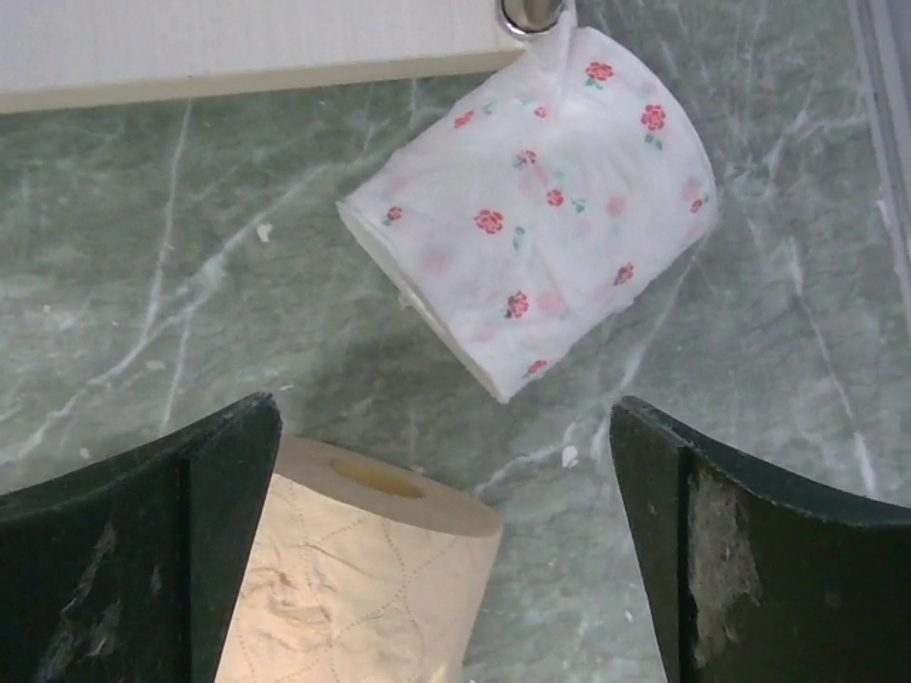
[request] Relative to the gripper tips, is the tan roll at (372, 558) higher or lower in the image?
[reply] lower
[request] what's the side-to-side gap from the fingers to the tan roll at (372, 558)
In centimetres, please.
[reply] 2.7 cm to the left
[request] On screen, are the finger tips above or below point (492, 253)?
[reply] below
